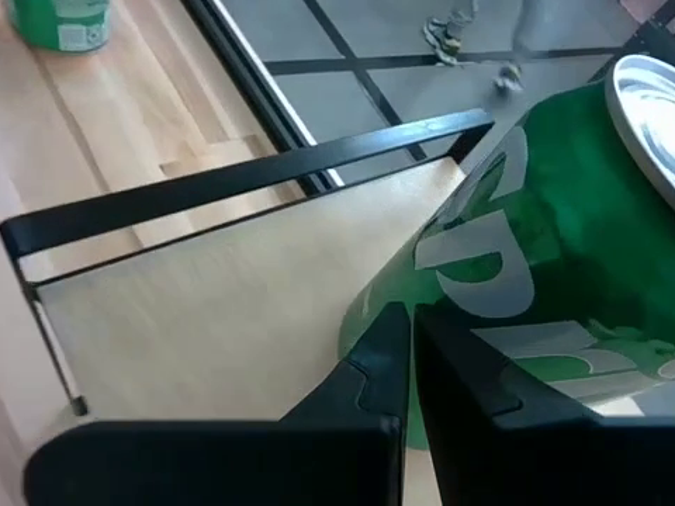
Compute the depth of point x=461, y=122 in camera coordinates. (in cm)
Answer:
About 21 cm
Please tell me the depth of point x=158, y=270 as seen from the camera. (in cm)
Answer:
About 16 cm
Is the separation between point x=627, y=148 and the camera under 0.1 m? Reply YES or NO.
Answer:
YES
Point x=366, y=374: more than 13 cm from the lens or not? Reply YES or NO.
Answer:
NO
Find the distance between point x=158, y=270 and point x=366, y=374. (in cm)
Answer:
About 11 cm
